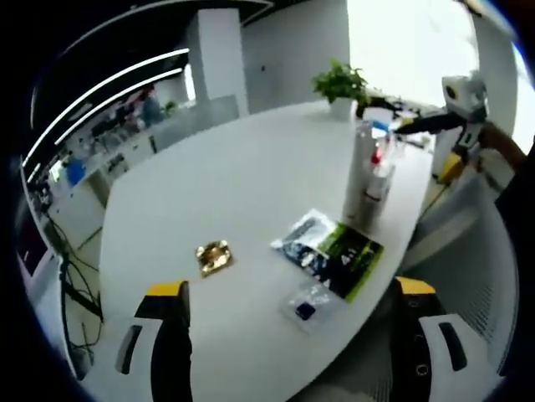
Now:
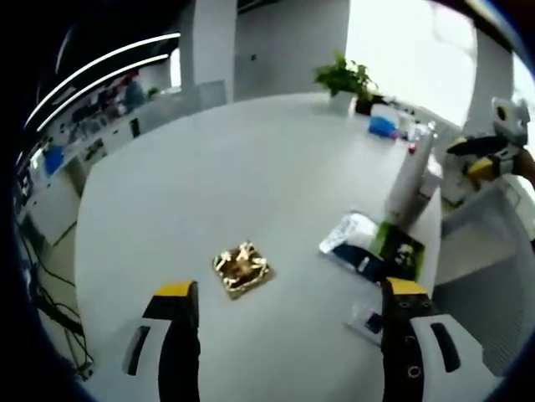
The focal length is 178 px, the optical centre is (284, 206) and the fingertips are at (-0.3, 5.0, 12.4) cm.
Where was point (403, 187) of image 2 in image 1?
[351, 190]
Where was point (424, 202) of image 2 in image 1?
[373, 204]
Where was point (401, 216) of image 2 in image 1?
[357, 218]
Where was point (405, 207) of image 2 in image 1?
[358, 209]
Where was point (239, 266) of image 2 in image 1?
[212, 255]
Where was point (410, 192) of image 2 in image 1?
[358, 194]
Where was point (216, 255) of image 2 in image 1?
[199, 247]
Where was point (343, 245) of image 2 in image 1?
[295, 244]
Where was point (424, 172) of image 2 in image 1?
[367, 175]
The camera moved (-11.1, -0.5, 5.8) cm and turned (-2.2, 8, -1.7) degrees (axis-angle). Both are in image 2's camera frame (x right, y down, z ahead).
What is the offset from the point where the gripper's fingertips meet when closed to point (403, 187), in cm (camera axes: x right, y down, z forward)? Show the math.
Same point in image 1: (351, 190)
Lens distortion: too large to triangulate
Depth ≈ 21.5 cm
Right of the camera ≈ 17.1 cm
Down from the camera ≈ -2.8 cm
From the fingertips = (right, down, depth) - fingertips = (17.1, -2.8, 21.5) - (-0.3, 5.0, 12.4) = (17.4, -7.8, 9.1) cm
If I closed now, would that point be between the fingertips? no
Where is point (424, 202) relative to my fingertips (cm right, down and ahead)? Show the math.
Same point in image 1: (373, 204)
Lens distortion: too large to triangulate
Depth ≈ 21.0 cm
Right of the camera ≈ 21.2 cm
Down from the camera ≈ -0.6 cm
From the fingertips = (right, down, depth) - fingertips = (21.2, -0.6, 21.0) - (-0.3, 5.0, 12.4) = (21.5, -5.6, 8.6) cm
If I closed now, would that point be between the fingertips? no
